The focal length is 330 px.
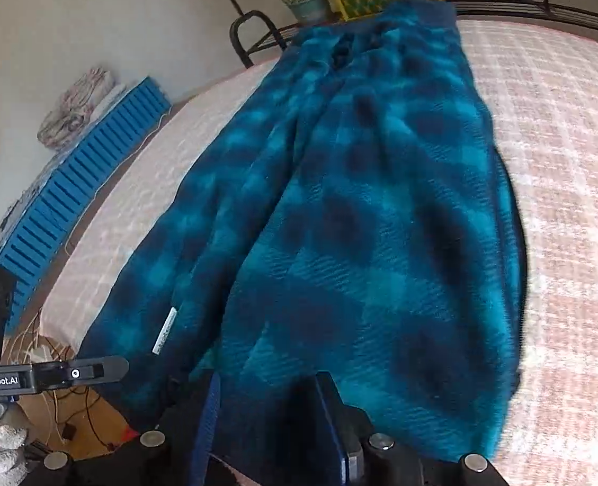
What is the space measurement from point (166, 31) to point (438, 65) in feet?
6.371

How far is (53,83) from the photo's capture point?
71.52 inches

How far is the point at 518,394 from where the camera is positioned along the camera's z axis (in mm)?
119

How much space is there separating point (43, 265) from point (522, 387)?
1918 millimetres

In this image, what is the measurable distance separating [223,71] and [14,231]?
1513 mm

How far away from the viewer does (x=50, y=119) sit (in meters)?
1.763

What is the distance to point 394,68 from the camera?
29.0 centimetres

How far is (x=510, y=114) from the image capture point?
25.0 centimetres

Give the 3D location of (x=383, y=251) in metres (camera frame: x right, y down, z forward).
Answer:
(0.042, 0.003, 0.158)

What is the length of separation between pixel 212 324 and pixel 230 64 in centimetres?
194.8

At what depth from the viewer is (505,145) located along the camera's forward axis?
22.6cm

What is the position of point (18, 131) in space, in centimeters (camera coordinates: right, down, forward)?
(-215.4, -101.7, 176.1)

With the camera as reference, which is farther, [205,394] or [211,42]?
[211,42]

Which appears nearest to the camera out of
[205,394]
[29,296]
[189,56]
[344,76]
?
[205,394]

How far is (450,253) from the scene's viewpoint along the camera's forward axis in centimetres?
14.1

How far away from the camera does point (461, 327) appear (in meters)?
0.119

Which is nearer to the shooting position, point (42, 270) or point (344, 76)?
point (344, 76)

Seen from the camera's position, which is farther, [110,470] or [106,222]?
[106,222]

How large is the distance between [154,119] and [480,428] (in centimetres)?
233.7

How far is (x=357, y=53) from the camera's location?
0.352m

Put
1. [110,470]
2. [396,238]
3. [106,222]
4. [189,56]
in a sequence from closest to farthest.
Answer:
1. [110,470]
2. [396,238]
3. [106,222]
4. [189,56]

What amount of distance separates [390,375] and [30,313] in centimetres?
178.6

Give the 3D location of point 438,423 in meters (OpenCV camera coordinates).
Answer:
(0.054, 0.063, 0.098)
